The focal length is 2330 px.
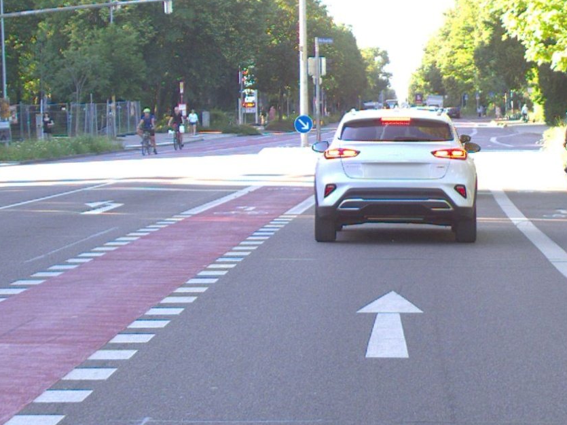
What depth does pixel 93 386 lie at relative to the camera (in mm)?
12444

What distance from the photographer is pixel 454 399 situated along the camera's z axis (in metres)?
11.8

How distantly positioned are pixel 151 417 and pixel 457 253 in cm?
1277

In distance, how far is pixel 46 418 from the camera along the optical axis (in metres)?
11.1

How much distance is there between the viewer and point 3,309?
1721cm

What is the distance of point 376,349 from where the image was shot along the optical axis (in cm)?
1419

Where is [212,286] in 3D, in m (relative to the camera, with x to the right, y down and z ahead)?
(-0.58, 0.60, 18.99)

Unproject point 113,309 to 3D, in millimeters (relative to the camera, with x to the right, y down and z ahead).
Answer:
(-1248, 703, 17138)

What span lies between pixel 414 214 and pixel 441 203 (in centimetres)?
41

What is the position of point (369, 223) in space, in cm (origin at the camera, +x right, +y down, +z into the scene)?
(95, 11, 2566)

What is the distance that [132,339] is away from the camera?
14.9 meters

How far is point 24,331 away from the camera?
15.5 m

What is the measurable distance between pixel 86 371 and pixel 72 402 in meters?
1.39

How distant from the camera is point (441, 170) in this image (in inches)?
986

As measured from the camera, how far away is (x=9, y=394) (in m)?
12.1
